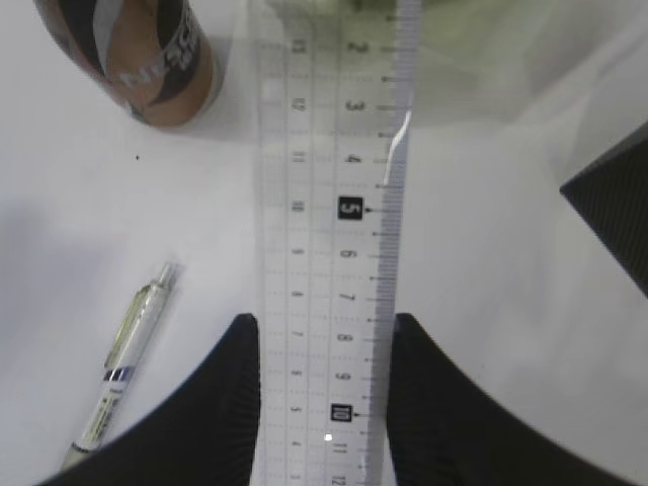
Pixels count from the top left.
depth of point (564, 107) Answer: roughly 11 in
At what distance from the camera does point (554, 382) appear? Answer: roughly 10 in
Measure point (554, 382) to point (78, 203), straight line. Answer: roughly 11 in
depth of point (69, 340) Answer: roughly 10 in
So how far away from us is point (2, 395) in this picture? Answer: roughly 10 in
